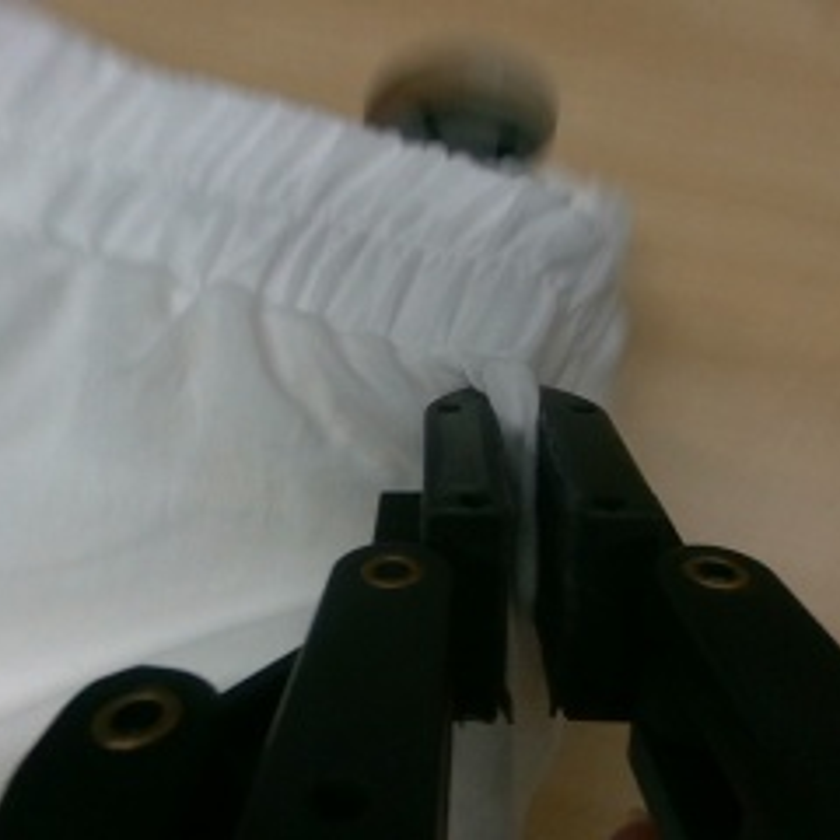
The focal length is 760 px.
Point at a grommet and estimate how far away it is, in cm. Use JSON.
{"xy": [463, 92], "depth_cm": 20.6}
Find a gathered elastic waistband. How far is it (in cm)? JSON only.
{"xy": [271, 194], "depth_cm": 16.4}
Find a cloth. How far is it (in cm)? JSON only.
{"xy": [47, 435], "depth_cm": 14.2}
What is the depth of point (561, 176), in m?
0.19
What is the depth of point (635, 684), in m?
0.07
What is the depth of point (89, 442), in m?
0.14
